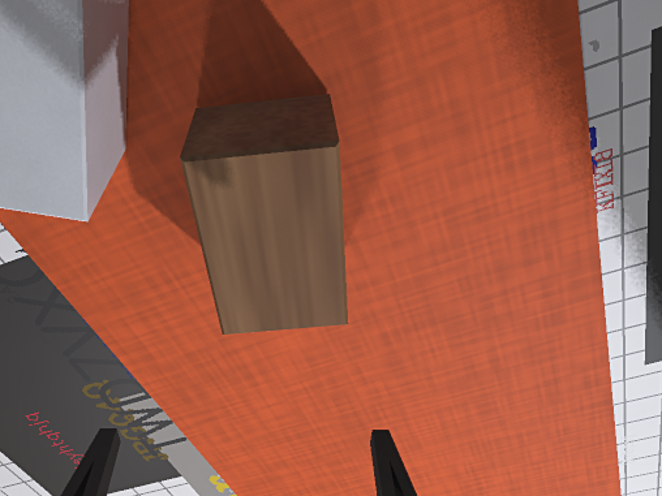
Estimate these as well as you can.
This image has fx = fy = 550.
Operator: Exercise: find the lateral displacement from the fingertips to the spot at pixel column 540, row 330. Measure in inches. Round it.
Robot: Right 5 inches.
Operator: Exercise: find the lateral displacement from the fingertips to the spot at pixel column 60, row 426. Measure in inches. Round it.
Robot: Left 4 inches.
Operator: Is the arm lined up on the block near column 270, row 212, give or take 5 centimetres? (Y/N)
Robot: Y.
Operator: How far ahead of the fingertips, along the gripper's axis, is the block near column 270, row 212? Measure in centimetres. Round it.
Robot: 5 centimetres.
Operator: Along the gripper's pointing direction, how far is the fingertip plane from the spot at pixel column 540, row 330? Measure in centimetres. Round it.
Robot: 9 centimetres.
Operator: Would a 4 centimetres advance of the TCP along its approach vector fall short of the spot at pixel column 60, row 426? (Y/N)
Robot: Y.
